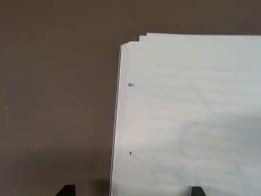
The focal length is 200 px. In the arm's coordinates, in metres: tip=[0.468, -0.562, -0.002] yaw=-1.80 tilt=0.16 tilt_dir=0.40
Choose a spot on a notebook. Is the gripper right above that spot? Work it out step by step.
Notebook: at (210, 127)
Going straight down, the gripper lands at: (134, 189)
Offset right in the picture ≈ 0.058 m
Offset up in the picture ≈ 0.048 m
Picture right, in the arm's axes = (cos(yaw), sin(yaw)) = (cos(-1.80), sin(-1.80)) = (-0.227, -0.974)
Picture up, in the arm's axes = (-sin(yaw), cos(yaw)) = (0.974, -0.227)
Move = offset right × picture right + offset up × picture up = 0.058 × (-0.227, -0.974) + 0.048 × (0.974, -0.227) = (0.034, -0.067) m
New position = tip + move = (0.468, -0.562) + (0.034, -0.067) = (0.502, -0.629) m
Distance to move = √(0.034² + (-0.067)²) = 0.075 m
Lined up (within 0.02 m)? 0.075 ≥ 0.02, so no
